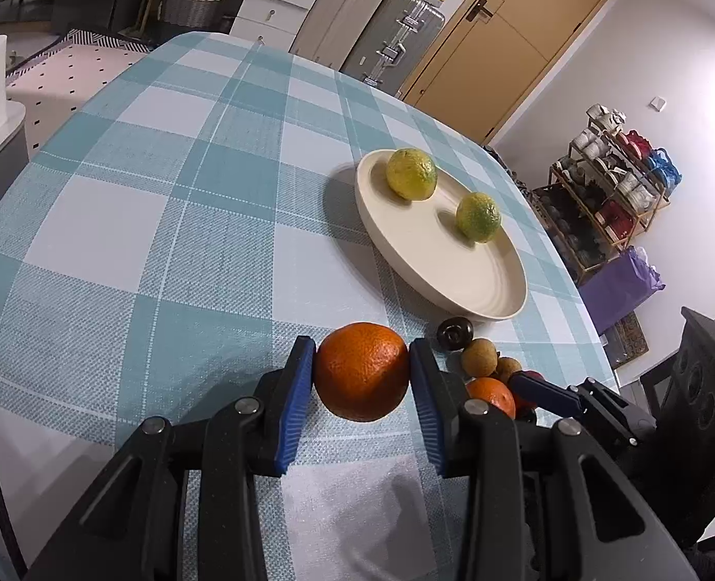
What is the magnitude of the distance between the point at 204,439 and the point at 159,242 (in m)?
0.168

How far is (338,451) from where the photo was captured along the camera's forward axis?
0.178 metres

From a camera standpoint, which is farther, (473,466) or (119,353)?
(119,353)

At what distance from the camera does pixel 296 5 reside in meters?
1.285

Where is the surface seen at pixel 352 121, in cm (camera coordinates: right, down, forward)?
(-0.9, -26.2, 44.7)

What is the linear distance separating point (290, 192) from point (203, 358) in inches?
6.97

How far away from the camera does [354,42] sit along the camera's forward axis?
4.978 ft

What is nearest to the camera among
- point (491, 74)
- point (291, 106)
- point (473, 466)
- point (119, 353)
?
point (473, 466)

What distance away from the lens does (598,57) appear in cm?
186.3

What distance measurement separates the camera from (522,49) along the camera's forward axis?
2.168 meters

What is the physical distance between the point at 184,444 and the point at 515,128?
3.812m

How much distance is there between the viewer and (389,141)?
1.541 ft

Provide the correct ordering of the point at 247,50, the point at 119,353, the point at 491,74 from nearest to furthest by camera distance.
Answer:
the point at 119,353, the point at 247,50, the point at 491,74

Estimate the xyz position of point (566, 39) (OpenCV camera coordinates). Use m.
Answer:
(2.214, -2.575, 1.978)

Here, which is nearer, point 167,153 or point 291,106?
point 167,153

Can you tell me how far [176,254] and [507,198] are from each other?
2.146 ft

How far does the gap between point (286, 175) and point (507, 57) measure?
3.320 metres

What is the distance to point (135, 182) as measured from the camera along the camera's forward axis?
0.653 feet

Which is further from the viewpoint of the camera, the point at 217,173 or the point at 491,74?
the point at 491,74

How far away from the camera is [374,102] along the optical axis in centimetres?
55.7

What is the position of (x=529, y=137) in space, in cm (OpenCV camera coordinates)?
(182.0, -158.3, 272.4)

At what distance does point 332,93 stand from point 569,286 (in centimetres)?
59.7

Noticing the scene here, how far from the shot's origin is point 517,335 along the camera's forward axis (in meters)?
0.351
